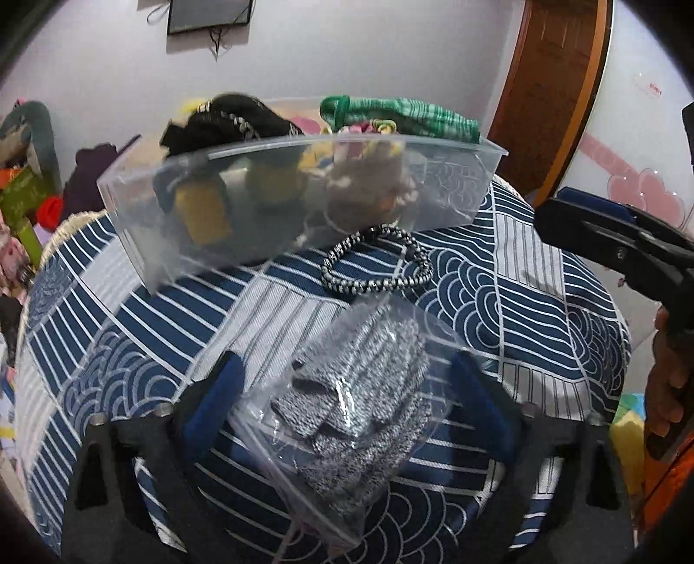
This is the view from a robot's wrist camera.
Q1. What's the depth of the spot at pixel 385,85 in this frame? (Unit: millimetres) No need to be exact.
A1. ~1300 mm

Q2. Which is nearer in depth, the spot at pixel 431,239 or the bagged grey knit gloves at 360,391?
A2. the bagged grey knit gloves at 360,391

